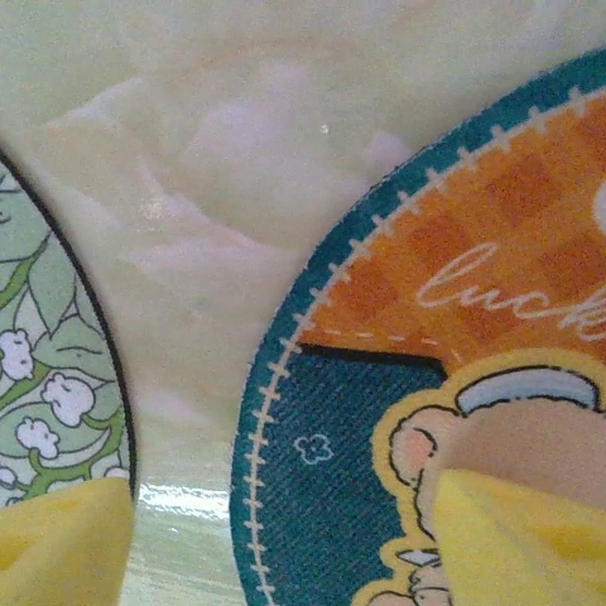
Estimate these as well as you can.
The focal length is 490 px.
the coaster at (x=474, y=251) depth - 0.080m.
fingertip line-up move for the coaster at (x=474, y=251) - Right 0.031m / up 0.046m.
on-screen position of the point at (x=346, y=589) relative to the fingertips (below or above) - Below.
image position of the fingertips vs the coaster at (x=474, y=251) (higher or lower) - Lower.
